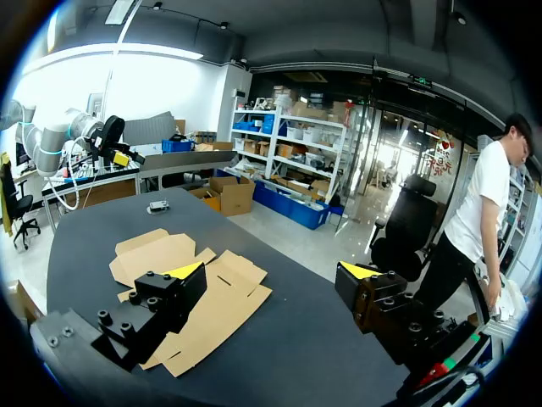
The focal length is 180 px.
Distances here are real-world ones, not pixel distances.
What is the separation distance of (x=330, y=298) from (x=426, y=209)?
150.9 centimetres

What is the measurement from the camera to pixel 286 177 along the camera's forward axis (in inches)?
120.78

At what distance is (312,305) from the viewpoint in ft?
1.152

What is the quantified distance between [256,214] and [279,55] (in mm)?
2901

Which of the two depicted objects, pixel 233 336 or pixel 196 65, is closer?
pixel 233 336

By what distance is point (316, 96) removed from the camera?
2.226 meters

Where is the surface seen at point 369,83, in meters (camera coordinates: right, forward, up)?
(1.952, 2.608, 2.429)

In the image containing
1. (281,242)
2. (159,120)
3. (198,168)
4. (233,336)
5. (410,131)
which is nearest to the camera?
(233,336)

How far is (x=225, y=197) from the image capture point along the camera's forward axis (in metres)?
2.045

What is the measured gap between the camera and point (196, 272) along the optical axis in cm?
9.5

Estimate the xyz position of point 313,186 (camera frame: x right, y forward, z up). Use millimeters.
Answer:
(622, 2679, 258)

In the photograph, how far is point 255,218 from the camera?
2.261 metres

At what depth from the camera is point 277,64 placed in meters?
2.876

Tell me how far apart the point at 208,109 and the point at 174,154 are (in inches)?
86.79

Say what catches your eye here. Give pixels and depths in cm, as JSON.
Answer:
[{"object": "box", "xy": [157, 253], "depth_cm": 40.1}]

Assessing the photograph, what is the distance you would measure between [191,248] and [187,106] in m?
3.494

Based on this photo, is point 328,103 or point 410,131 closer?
point 328,103

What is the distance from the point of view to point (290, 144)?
2.867 meters
